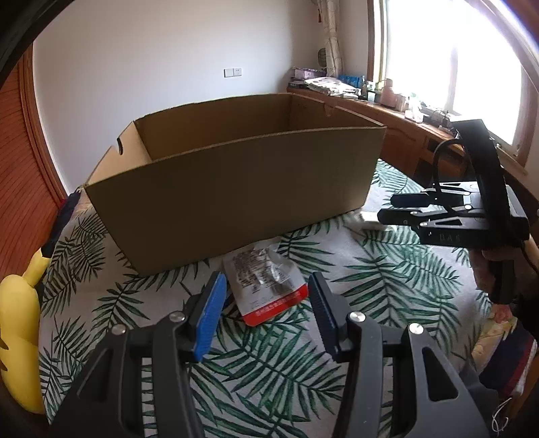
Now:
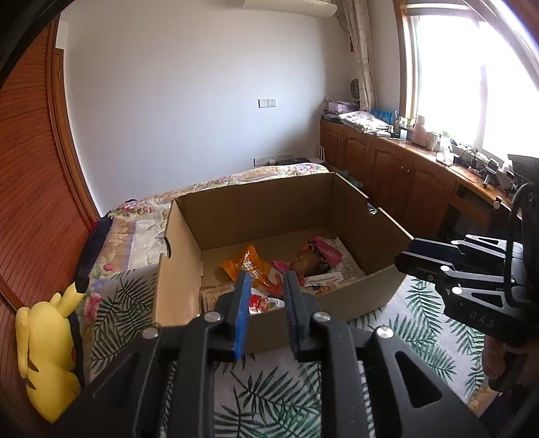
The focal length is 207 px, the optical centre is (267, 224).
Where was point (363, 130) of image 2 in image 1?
[330, 93]
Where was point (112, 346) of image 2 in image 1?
[62, 281]
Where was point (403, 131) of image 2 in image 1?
[370, 94]
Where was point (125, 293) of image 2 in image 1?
[81, 228]
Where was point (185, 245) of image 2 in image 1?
[140, 159]
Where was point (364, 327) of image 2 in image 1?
[339, 228]
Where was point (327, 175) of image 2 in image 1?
[284, 94]
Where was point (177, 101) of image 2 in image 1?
[143, 76]
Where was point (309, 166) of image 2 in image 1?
hidden
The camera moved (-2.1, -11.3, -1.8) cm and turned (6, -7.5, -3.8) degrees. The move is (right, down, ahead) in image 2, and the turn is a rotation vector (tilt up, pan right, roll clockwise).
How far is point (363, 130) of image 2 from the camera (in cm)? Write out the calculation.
Same point in image 1: (330, 93)
Lens distortion: too large to triangulate
Depth by eye ≈ 140.4 cm
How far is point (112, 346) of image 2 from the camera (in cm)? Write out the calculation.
Same point in image 1: (62, 281)
Lens distortion: too large to triangulate
Depth by eye ≈ 21.4 cm
